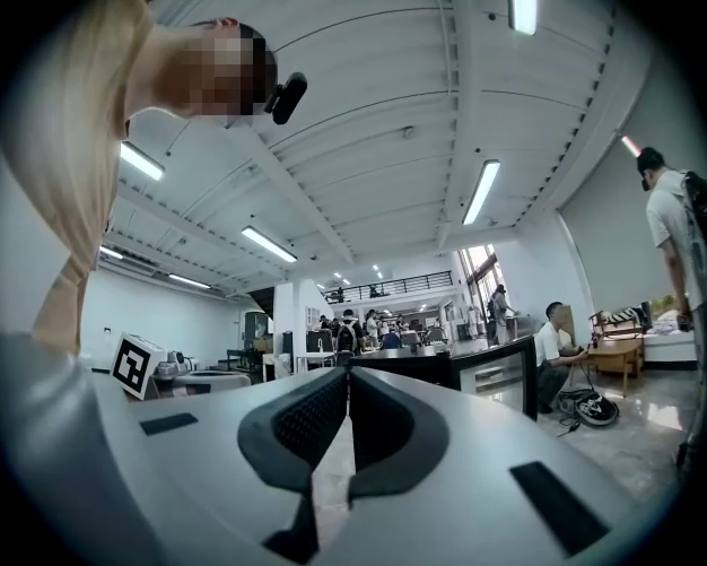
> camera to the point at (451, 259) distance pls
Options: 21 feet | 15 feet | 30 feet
15 feet
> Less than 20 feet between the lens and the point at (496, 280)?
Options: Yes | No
Yes
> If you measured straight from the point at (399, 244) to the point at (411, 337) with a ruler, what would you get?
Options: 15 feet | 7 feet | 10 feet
7 feet
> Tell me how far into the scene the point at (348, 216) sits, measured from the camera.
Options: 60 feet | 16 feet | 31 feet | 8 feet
8 feet
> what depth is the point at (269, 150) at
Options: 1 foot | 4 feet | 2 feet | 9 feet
4 feet
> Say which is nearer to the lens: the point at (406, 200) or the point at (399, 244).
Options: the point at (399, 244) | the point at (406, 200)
the point at (406, 200)
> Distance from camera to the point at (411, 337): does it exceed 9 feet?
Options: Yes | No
Yes
